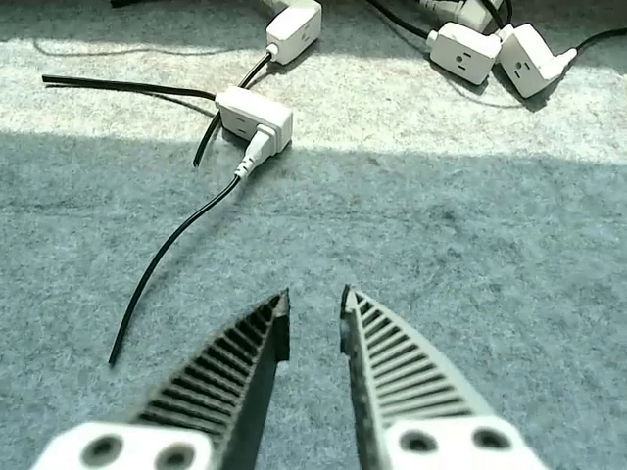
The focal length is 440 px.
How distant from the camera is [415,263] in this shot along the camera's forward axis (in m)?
0.28

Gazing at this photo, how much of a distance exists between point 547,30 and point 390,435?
1.341ft

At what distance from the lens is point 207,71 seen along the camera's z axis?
12.60 inches

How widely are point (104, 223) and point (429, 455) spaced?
0.25 meters

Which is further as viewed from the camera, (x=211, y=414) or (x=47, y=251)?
(x=47, y=251)

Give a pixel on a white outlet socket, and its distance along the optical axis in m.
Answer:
(253, 114), 0.283 m

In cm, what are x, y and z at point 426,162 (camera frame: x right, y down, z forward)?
(7.9, -5.2, 31.0)

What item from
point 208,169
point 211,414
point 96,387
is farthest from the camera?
point 208,169

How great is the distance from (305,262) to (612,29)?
34.8 centimetres

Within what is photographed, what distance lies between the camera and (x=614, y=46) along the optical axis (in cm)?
37.6

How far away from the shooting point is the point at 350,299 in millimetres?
118

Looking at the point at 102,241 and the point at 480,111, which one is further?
the point at 480,111

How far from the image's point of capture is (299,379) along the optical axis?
9.64 inches

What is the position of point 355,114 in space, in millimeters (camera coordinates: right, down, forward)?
(30, -88, 320)

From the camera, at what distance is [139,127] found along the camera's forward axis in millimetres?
297

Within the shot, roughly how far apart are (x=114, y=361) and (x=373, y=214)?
17.5 cm

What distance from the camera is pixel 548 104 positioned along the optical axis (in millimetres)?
341

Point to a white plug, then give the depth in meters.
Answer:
(257, 149), 0.286 meters

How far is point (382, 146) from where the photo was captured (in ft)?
1.02
